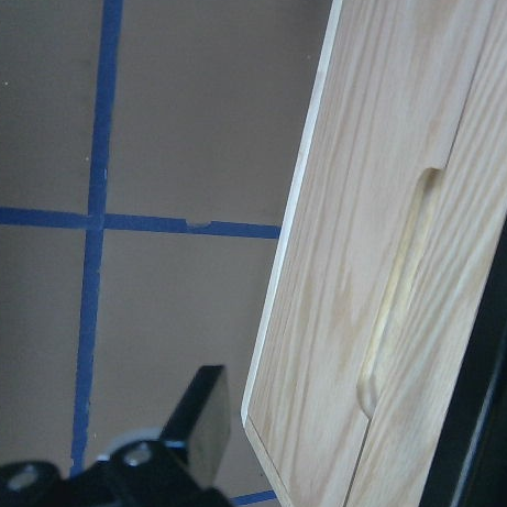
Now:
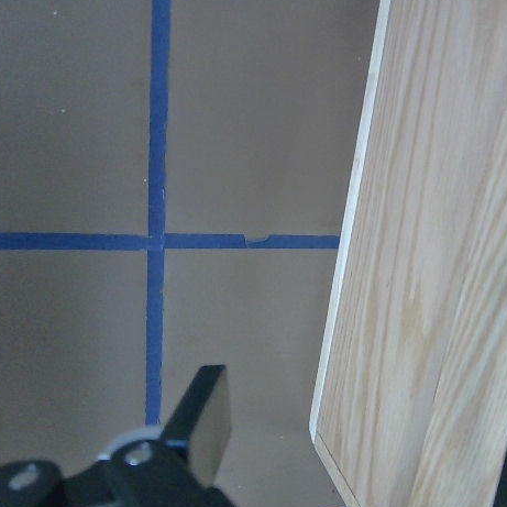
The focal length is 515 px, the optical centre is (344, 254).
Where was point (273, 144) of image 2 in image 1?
[219, 133]
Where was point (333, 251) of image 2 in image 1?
[271, 240]
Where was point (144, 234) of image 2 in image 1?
[83, 213]
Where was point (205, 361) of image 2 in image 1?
[139, 342]
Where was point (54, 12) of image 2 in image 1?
out of view
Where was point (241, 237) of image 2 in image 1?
[182, 221]
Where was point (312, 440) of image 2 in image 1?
[243, 424]
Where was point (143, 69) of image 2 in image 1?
[92, 49]
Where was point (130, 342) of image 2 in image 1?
[63, 320]
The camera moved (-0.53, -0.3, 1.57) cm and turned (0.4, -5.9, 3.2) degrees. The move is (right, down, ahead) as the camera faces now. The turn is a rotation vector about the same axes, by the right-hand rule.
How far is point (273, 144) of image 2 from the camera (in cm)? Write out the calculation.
Match in image 1: (219, 133)
Lens distortion: small
Corrected for the turn = (219, 133) rotated by (-0.4, 5.9, -3.2) degrees = (268, 145)
Parallax in x = 268 - 273 = -5 px, too small to triangulate
Estimated depth ≈ 32.7 cm
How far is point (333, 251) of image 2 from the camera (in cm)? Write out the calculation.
Match in image 1: (271, 240)
Lens distortion: small
Corrected for the turn = (271, 240) rotated by (-0.4, 5.9, -3.2) degrees = (324, 246)
Parallax in x = 324 - 333 = -9 px, too small to triangulate
Estimated depth ≈ 36.4 cm
